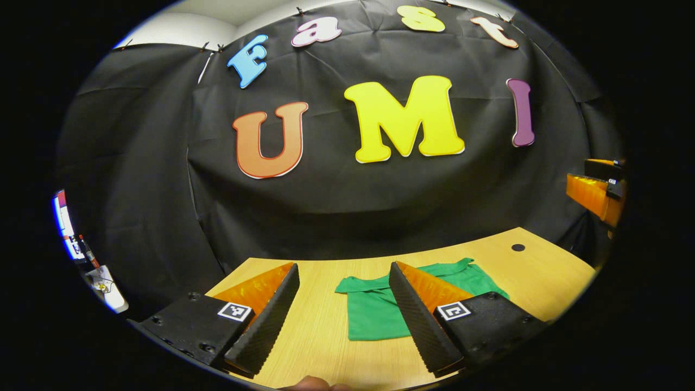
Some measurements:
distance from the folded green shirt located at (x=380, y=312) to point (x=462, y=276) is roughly twenty-five centimetres
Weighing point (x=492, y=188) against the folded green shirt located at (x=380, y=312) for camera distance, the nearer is the folded green shirt located at (x=380, y=312).
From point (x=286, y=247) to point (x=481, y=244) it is seventy-five centimetres.
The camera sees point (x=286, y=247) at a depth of sixty-one centimetres.
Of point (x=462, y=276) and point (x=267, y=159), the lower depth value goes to point (x=462, y=276).
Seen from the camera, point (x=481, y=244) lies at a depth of forty-nine centimetres.
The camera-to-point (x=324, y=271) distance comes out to fifty centimetres.
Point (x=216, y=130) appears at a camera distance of fifty-two centimetres.
